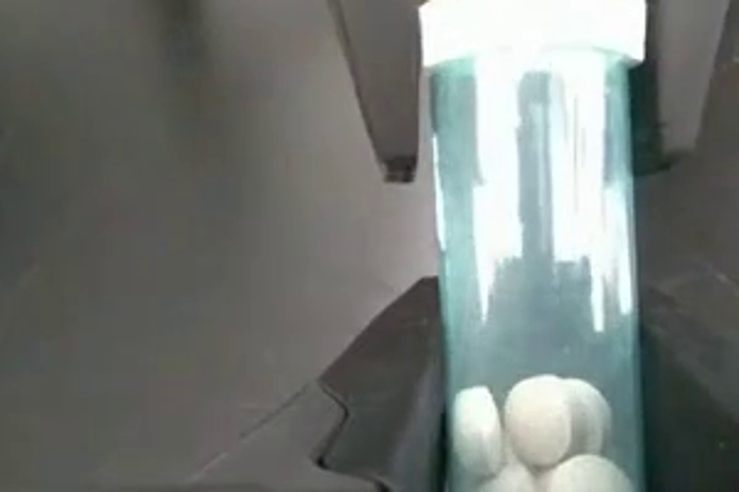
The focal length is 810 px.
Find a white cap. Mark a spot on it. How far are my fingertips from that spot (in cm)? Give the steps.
Where the fingertips would meet: at (545, 315), depth: about 10.9 cm
White cap: at (530, 13), depth: about 8.6 cm
Ahead = object depth - fingertip depth = 8.6 - 10.9 = -2.3 cm
Right of the fingertips: about -0.4 cm
Down from the fingertips: about -3.6 cm
Total distance = sqrt(ahead^2 + right^2 + down^2) = sqrt((-2.3)^2 + (-0.4)^2 + (-3.6)^2) = 4.3 cm
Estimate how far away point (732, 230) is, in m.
0.334
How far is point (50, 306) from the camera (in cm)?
30.0
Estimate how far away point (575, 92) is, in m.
0.088
